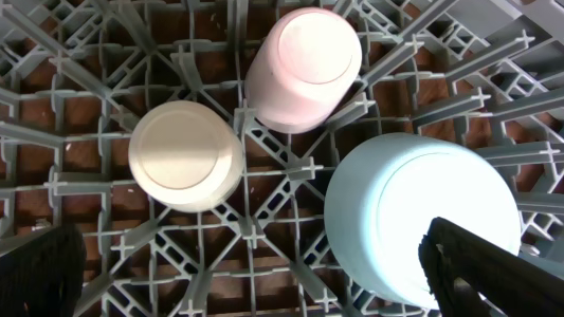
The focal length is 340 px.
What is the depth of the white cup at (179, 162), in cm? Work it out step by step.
Physical size ~ 5.7 cm
Edges: (151, 195), (220, 118)
Size in the image = sqrt((220 - 151)**2 + (195 - 118)**2) = 103 px
Depth = focal length * physical size / size in the image = 340 * 5.7 / 103 = 18.8 cm
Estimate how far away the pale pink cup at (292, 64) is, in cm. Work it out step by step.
Physical size ~ 5.6 cm
Edges: (262, 46), (343, 95)
Size in the image = sqrt((343 - 262)**2 + (95 - 46)**2) = 95 px
Depth = focal length * physical size / size in the image = 340 * 5.6 / 95 = 20.0 cm
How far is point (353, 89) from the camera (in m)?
0.300
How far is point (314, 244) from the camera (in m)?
0.275
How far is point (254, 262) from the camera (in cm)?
27.8
